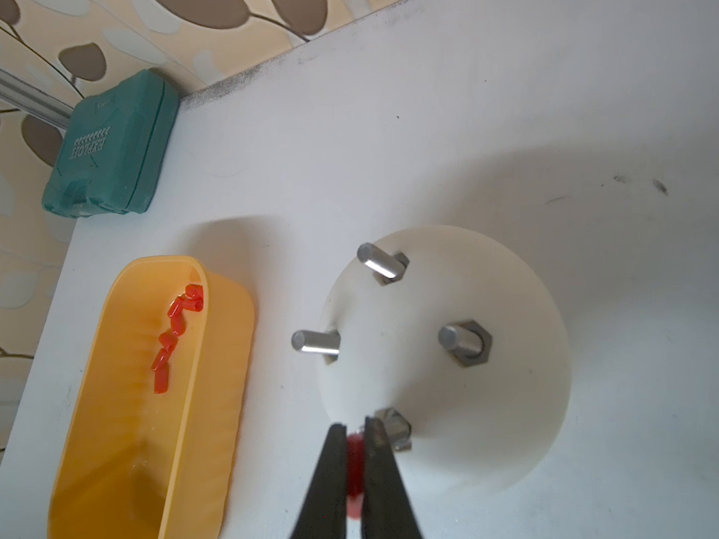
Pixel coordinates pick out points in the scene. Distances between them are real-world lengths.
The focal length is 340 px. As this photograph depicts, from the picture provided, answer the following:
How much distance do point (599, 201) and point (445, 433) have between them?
0.572 ft

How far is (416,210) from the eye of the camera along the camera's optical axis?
0.268 meters

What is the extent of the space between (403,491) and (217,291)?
0.853ft

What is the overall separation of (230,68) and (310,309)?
1.188ft

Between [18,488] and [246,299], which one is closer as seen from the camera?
[246,299]

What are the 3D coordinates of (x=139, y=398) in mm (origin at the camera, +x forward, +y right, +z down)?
(371, -241, 131)

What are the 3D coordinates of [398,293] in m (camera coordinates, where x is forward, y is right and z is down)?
(0.135, 0.015, 0.009)

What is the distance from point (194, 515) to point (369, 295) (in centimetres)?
23.8

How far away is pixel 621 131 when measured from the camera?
212 millimetres

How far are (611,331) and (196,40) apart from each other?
0.521 m

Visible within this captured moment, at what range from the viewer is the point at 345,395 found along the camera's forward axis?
13.6 cm

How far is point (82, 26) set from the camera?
41.5cm

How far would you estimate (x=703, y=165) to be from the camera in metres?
0.189

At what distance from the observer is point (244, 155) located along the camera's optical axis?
0.394 metres

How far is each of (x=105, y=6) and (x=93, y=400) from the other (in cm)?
42.4

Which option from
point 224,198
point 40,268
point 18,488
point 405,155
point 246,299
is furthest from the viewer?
point 40,268

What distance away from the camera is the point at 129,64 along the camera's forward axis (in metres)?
0.470

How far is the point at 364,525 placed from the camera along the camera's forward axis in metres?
0.072

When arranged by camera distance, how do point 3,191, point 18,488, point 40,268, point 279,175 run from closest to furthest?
point 279,175 < point 18,488 < point 3,191 < point 40,268

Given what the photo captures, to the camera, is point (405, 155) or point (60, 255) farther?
point (60, 255)

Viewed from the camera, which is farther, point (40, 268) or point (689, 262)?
point (40, 268)

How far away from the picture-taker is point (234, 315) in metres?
0.301

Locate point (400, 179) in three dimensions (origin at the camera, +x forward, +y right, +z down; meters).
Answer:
(0.281, 0.035, -0.071)
